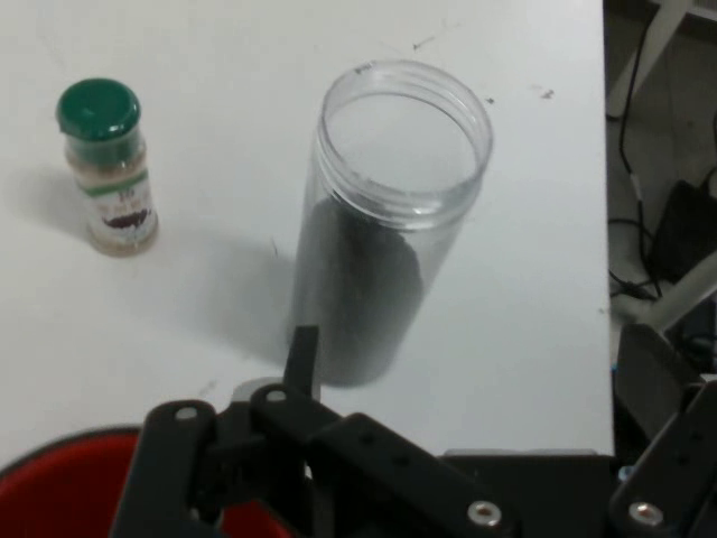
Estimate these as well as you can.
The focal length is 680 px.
The image puts the point at 27,170 at a depth of 41.0 centimeters.
From where the picture was taken, the point at 180,382 is about 35.9 centimeters away.
Between the point at 341,307 and the point at 20,269, the nearer to the camera turns out to be the point at 341,307.
The actual distance between the point at 27,170 and the point at 489,72 is close to 32.3 centimeters.
